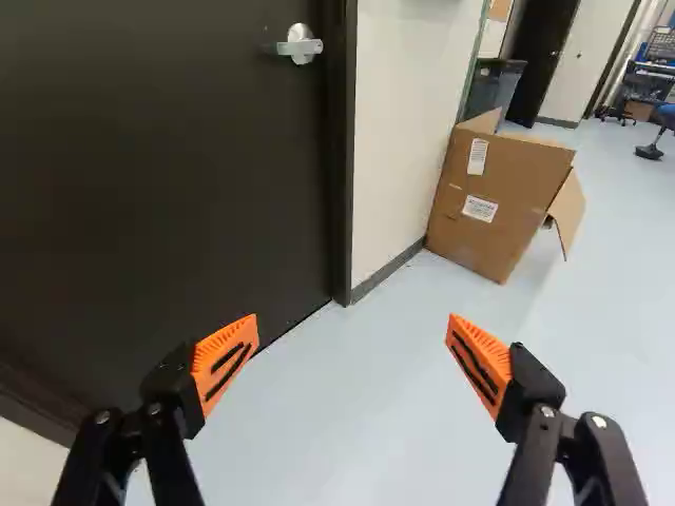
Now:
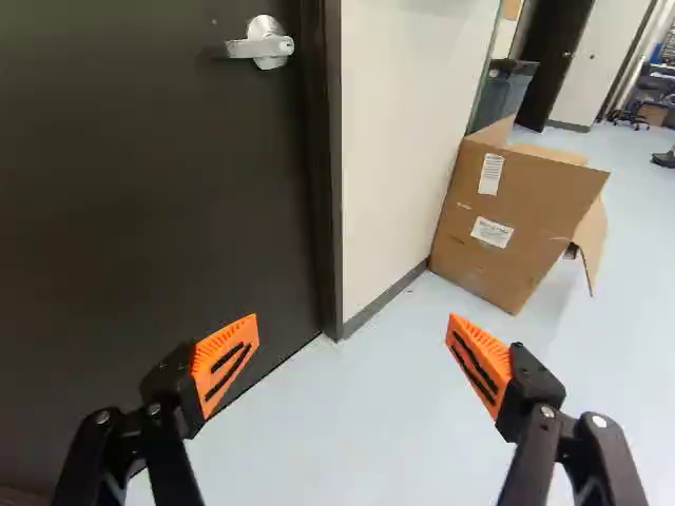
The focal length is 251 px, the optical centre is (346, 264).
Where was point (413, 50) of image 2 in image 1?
[411, 50]
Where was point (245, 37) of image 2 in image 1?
[286, 40]
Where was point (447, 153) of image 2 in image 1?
[440, 140]
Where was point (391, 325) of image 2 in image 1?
[393, 292]
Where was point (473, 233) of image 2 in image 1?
[463, 210]
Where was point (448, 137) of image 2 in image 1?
[439, 126]
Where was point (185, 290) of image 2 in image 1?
[230, 243]
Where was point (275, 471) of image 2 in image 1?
[300, 403]
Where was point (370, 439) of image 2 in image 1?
[378, 378]
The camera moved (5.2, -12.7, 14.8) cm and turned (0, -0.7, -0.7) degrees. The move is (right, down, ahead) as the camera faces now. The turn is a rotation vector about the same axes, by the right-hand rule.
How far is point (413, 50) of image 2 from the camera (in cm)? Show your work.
In image 1: (411, 50)
Lens distortion: small
Without the rotation = (411, 50) rotated by (0, 0.7, 0.7) degrees = (417, 50)
Shift in x = 417 − 413 = 4 px, too small to triangulate
Estimated depth ≈ 66.7 cm
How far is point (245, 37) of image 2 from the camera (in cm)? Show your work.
In image 1: (286, 40)
Lens distortion: small
Without the rotation = (286, 40) rotated by (0, 0.7, 0.7) degrees = (292, 40)
Shift in x = 292 − 245 = 47 px
Pixels from centre = 292 − 346 = -54 px
Depth = (focal length × move right − pixels from centre × move ahead) ÷ shift = (251 × 5.2 − (-54) × 14.8) ÷ 47 = (1305.2 − (-799.2)) ÷ 47 = 2104.4 ÷ 47 = 44.8 cm
